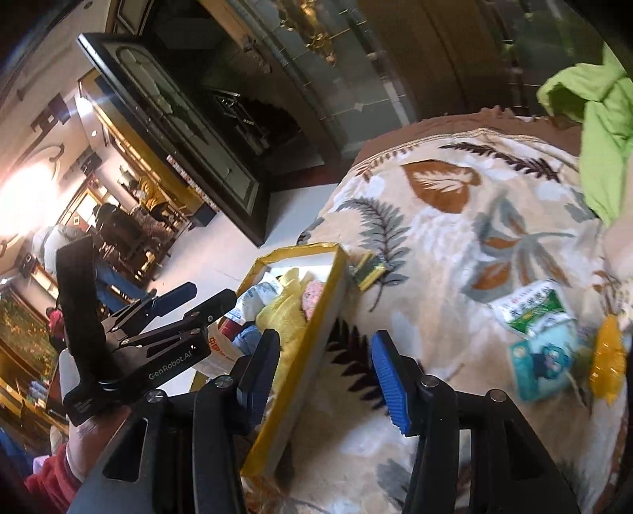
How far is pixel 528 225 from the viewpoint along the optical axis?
212 mm

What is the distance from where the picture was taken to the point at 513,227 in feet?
0.733

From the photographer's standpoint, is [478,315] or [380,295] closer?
[478,315]

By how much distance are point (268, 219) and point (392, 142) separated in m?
1.241

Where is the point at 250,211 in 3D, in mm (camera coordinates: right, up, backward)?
(-456, 375, -1454)

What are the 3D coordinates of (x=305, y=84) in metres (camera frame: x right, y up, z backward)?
(-0.084, 0.906, -0.921)

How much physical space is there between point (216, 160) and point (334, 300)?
1.434 metres

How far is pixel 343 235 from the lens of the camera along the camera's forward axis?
1.215 feet

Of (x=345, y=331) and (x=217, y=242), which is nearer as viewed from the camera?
(x=345, y=331)

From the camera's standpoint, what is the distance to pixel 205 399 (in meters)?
0.066

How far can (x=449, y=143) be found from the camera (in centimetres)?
36.6

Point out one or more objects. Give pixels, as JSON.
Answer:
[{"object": "teal packet", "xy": [542, 365]}]

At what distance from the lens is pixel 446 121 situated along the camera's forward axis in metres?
0.404

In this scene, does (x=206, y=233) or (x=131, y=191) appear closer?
(x=206, y=233)

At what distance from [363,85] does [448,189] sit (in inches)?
33.57

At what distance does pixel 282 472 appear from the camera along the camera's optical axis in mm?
198

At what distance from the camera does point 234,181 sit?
1430mm

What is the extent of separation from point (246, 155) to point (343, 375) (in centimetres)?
190.8
